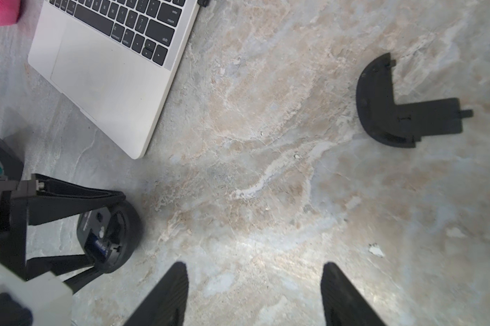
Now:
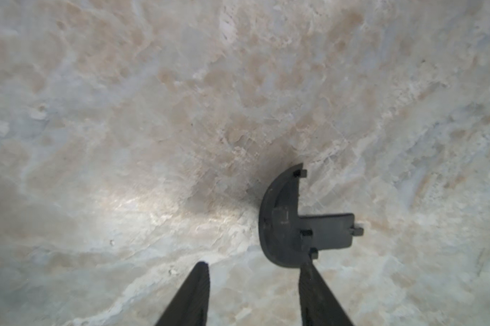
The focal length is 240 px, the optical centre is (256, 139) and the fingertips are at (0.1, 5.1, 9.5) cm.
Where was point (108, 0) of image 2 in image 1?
out of view
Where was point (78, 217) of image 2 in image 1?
[246, 116]
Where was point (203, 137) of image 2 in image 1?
[316, 56]
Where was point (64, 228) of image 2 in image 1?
[239, 124]
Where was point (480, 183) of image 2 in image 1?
out of view
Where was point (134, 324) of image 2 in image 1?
[269, 200]
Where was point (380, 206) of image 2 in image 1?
out of view
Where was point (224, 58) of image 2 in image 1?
[328, 5]
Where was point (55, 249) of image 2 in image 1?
[234, 138]
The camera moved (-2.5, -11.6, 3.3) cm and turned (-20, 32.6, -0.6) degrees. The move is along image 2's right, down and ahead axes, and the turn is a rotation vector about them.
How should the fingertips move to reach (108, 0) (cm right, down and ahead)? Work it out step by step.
In image 1: out of view, so can't triangulate
Depth by eye: about 9.3 cm
Right of the camera: about -5.8 cm
Down from the camera: about -5.1 cm
Offset = (right, down, depth) - fingertips = (-5.8, -5.1, 9.3) - (0.1, 5.1, 9.5) = (-5.9, -10.2, -0.2) cm
Between the fingers? no
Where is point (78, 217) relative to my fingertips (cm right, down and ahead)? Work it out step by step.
In image 1: (246, 116)
Lens distortion: small
Corrected for the turn = (246, 116) rotated by (20, -32.6, 0.6) degrees = (75, 4)
Shift in y = 4 - 217 = -213 px
Pixels from centre = 4 - 139 = -135 px
Depth = (focal length * move down - pixels from centre * move ahead) / shift = (240 * (-11.6) - (-135) * 3.3) / (-213) = (-2784 - (-445.5)) / (-213) = -2338.5 / (-213) = 11.0 cm
Right of the camera: about -8.2 cm
Down from the camera: about 3.3 cm
Offset = (right, down, depth) - fingertips = (-8.2, 3.3, 11.0) - (0.1, 5.1, 9.5) = (-8.3, -1.8, 1.5) cm
Between the fingers? no
